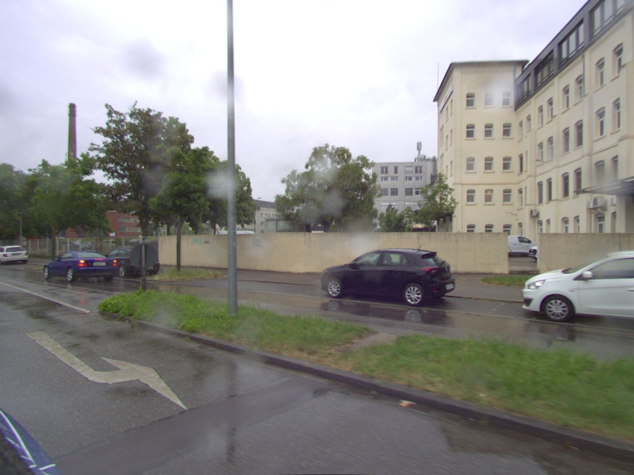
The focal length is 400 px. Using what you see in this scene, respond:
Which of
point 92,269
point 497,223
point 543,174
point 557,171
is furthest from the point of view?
point 497,223

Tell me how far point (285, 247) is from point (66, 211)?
15.9 m

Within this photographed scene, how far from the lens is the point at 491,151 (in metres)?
44.5

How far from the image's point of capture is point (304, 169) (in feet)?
75.9

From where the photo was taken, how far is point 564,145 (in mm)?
33858

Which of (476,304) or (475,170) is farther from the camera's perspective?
(475,170)

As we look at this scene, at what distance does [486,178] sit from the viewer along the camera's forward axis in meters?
44.6

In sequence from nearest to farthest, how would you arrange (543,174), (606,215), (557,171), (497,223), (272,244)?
(272,244), (606,215), (557,171), (543,174), (497,223)

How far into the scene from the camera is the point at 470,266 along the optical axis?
17.6 metres

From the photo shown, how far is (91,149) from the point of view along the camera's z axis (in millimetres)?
31563

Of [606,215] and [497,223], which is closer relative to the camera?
[606,215]

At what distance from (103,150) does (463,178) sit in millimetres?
36148

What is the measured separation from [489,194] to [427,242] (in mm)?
30977

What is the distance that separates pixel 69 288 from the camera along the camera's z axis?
1381cm

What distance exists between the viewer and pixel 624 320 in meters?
7.94

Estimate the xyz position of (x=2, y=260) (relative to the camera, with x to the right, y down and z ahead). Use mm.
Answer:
(-24576, 1776, 31724)

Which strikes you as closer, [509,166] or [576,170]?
[576,170]

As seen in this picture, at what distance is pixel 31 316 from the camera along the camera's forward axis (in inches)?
325

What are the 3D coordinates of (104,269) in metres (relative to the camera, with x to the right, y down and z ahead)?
(-8.53, 1.25, 16.15)

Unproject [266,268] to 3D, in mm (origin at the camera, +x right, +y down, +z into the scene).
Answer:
(-2554, 1557, 20049)

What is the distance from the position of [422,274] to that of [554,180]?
31.3m

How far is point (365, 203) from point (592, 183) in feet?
68.7

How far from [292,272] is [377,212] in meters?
5.71
